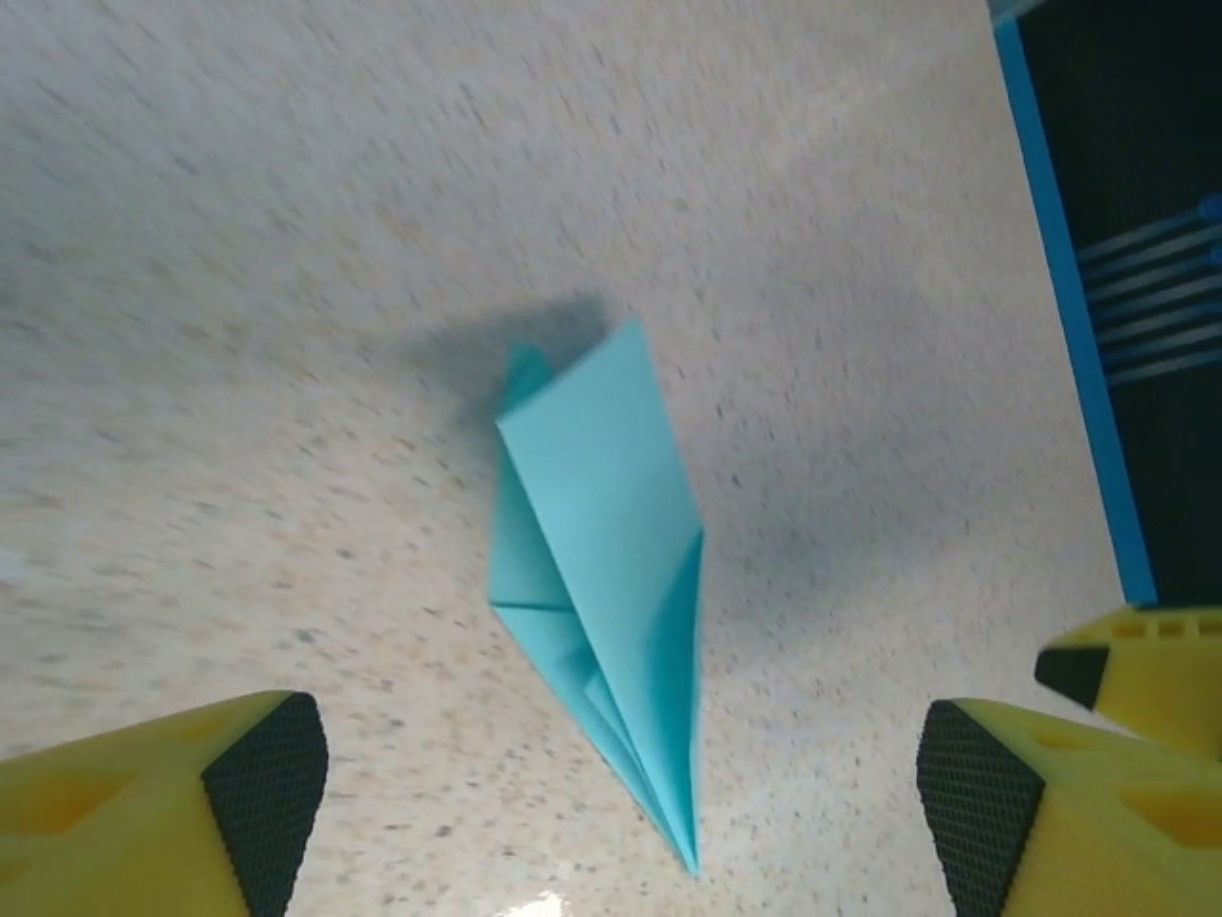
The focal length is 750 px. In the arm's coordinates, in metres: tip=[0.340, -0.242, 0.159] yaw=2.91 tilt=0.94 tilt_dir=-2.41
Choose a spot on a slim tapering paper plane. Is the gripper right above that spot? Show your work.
Slim tapering paper plane: pixel (600, 533)
Where the gripper would land: (293, 682)
Gap right in the picture ≈ 0.087 m
Gap up in the picture ≈ 0.047 m
Picture right, in the arm's axes = (cos(yaw), sin(yaw)) = (cos(2.91), sin(2.91)) = (-0.973, 0.230)
Picture up, in the arm's axes = (-sin(yaw), cos(yaw)) = (-0.230, -0.973)
Move = gap right × picture right + gap up × picture up = 0.087 × (-0.973, 0.230) + 0.047 × (-0.230, -0.973) = (-0.095, -0.026) m
Target = tip + move = (0.340, -0.242) + (-0.095, -0.026) = (0.245, -0.268) m
Length of the move = √((-0.095)² + (-0.026)²) = 0.098 m
Lined up (within 0.02 m)? 0.098 ≥ 0.02, so no
